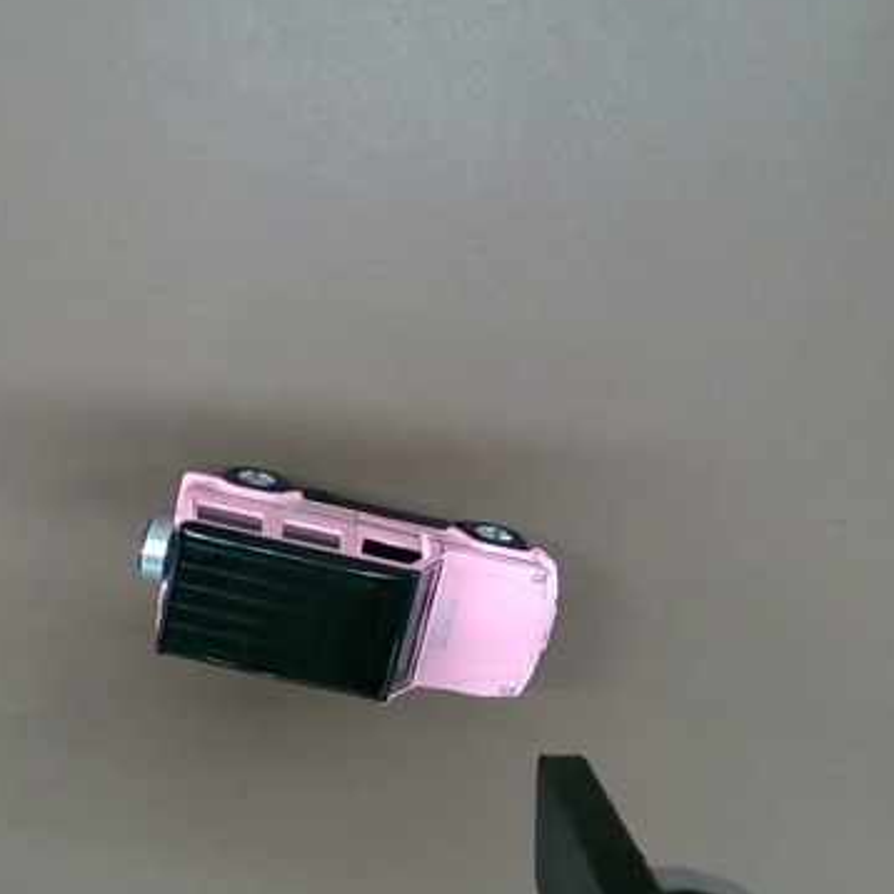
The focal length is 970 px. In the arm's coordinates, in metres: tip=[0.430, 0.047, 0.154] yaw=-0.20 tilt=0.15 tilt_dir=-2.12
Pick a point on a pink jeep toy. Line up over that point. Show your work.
Pink jeep toy: pixel (298, 585)
Going straight down, the gripper lands at: (299, 533)
Gap right in the image ≈ 0.000 m
Gap up in the image ≈ -0.012 m
Image right, in the arm's axes = (cos(yaw), sin(yaw)) = (cos(-0.20), sin(-0.20)) = (0.980, -0.199)
Image up, in the arm's axes = (-sin(yaw), cos(yaw)) = (0.199, 0.980)
Move = gap right × image right + gap up × image up = 0.000 × (0.980, -0.199) + (-0.012) × (0.199, 0.980) = (-0.002, -0.012) m
Target = tip + move = (0.430, 0.047) + (-0.002, -0.012) = (0.428, 0.035) m
Length of the move = √((-0.002)² + (-0.012)²) = 0.012 m
Lined up already (within 0.02 m)? 0.012 < 0.02, so yes
